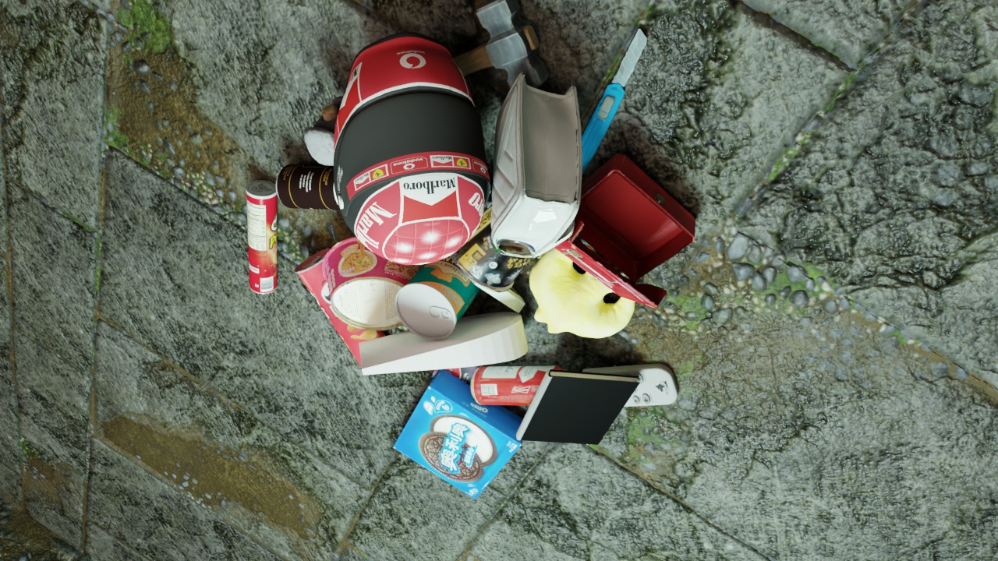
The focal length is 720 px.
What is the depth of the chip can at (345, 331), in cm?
128.1
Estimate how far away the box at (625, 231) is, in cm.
96.6
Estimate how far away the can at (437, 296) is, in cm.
111.5
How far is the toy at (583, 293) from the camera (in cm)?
108.2
